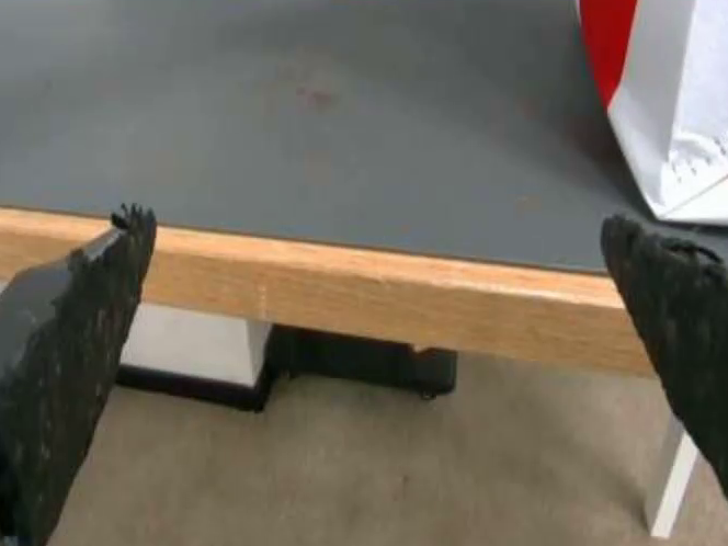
Tell which is farther away: the spot at (214,81) or the spot at (276,228). -> spot at (214,81)
Tell which is farther away: the spot at (545,406) or the spot at (611,135). -> spot at (545,406)
Tell which is farther away: the spot at (532,162) or the spot at (200,240). -> spot at (532,162)
How far does the camera sit from the spot at (44,111), in inches? Digits only. -> 12.9
The spot at (214,81) to the spot at (200,240), how far, in inches? Digits only. -> 6.4
